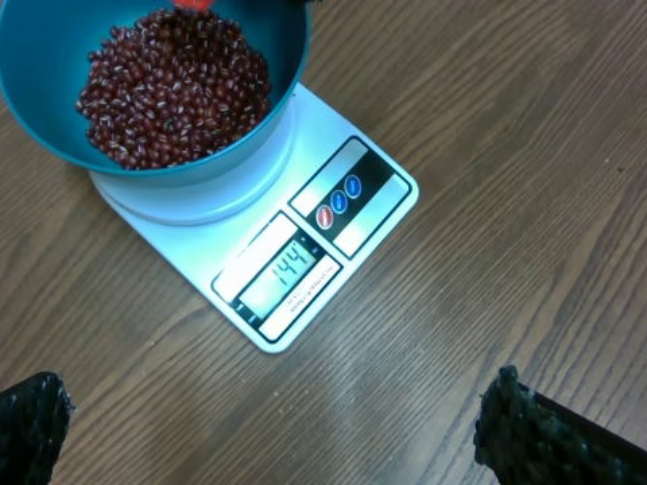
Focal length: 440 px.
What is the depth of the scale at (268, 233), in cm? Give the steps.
Actual size ≈ 14.9 cm
Opposite edges: (179, 270), (332, 111)
Size in the image = sqrt((332 - 179)^2 + (270 - 111)^2) = 221 px
Distance from the camera = focal length * actual size / size in the image = 440 * 14.9 / 221 = 29.7 cm
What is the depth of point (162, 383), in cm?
28.1
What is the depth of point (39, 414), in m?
0.09
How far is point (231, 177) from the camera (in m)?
0.27
